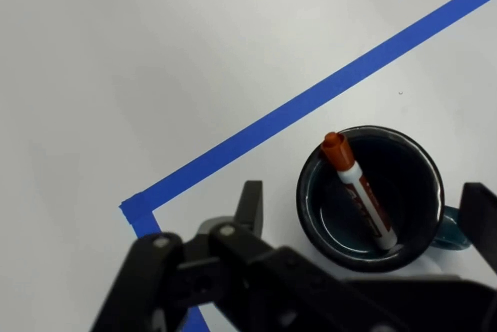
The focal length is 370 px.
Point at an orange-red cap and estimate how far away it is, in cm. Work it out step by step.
Location: (335, 147)
Edge pixels: (327, 134), (349, 168)
Size in pixels = sqrt((349 - 327)^2 + (168 - 134)^2) = 40 px
Physical size ≈ 2.9 cm
Depth = focal length * physical size / size in pixels = 370 * 2.9 / 40 = 26.8 cm
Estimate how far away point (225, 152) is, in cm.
37.6
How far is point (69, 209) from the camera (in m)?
0.378
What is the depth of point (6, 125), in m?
0.416
